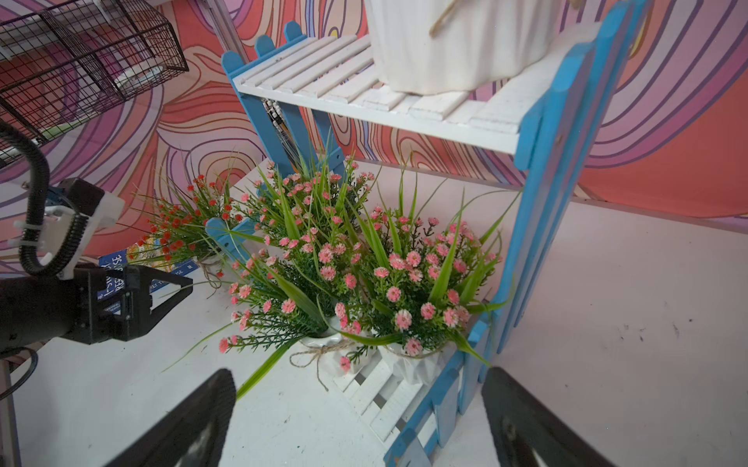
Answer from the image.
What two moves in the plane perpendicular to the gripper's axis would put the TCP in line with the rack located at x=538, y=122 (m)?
right 0.061 meters and up 0.079 meters
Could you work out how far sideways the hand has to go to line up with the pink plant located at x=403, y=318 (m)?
right 0.026 meters
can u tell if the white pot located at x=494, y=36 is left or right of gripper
right
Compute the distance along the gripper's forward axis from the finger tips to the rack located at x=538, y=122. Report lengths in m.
0.035 meters
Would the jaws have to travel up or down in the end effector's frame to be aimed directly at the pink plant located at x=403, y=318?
down
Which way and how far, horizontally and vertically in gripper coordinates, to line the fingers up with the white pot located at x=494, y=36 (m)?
right 0.054 meters and up 0.107 meters
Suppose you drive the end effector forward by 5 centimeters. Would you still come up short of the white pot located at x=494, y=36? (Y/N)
Y
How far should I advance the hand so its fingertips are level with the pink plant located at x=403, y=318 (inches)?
2.6 inches
